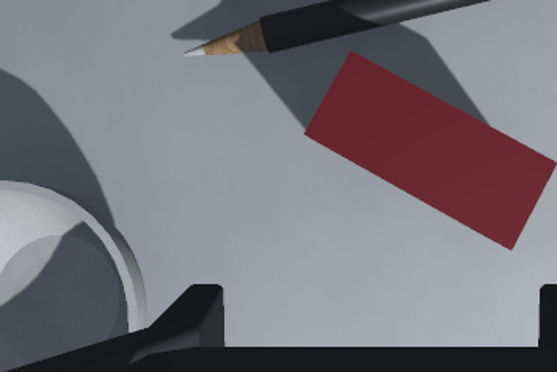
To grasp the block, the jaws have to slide right.
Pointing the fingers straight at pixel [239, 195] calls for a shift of 2 in to the left and 0 in up.
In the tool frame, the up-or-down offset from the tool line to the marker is 3 in up.
